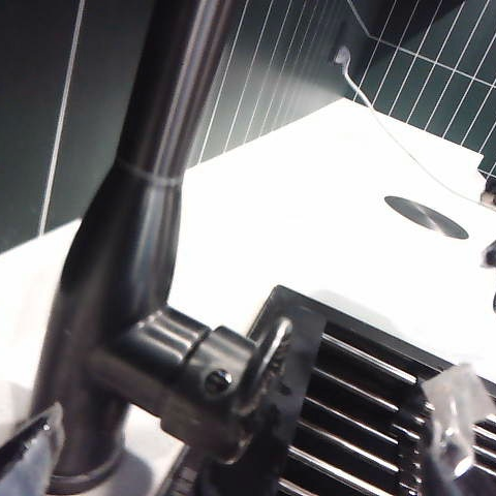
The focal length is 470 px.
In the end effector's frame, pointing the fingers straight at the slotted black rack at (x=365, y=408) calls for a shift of 81 mm to the right and 235 mm down.
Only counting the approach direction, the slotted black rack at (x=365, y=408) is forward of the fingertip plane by 222 mm.
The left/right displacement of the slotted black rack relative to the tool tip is 81 mm to the right.
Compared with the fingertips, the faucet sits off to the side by 48 mm to the left.
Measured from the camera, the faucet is 168 mm away.
